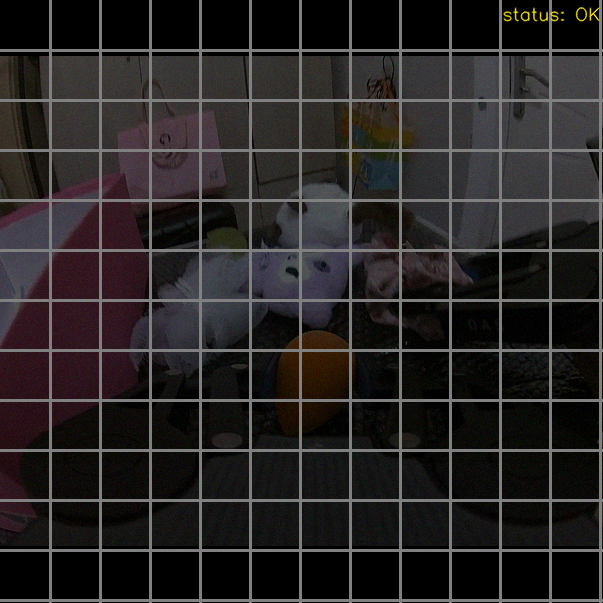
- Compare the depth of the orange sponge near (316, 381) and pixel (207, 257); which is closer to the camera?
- the orange sponge near (316, 381)
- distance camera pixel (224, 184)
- 82 cm
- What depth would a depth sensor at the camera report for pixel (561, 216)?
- 83 cm
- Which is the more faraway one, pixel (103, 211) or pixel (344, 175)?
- pixel (344, 175)
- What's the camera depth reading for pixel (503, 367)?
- 17 cm
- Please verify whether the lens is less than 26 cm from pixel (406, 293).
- yes
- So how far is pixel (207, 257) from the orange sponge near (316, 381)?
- 12 cm
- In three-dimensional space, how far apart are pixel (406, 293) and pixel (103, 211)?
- 22 cm
